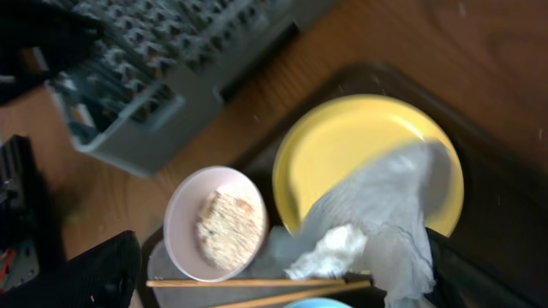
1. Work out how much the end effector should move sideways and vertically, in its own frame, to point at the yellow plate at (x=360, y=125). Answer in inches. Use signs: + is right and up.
(4.0, -1.3)
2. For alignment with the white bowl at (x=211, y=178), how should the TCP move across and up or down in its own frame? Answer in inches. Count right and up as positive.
(-2.8, -3.6)
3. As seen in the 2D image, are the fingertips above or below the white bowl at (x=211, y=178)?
Below
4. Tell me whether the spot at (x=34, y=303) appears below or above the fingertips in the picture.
Below
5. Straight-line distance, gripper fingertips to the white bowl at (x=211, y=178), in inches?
9.5
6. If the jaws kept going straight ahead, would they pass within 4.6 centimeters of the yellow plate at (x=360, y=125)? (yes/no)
No
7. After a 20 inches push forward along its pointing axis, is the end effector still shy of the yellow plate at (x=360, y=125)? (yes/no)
No
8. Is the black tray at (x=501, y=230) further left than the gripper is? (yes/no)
No
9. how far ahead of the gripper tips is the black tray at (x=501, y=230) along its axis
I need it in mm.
127
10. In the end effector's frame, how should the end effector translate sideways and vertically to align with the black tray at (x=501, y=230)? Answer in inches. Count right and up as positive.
(8.2, -3.8)
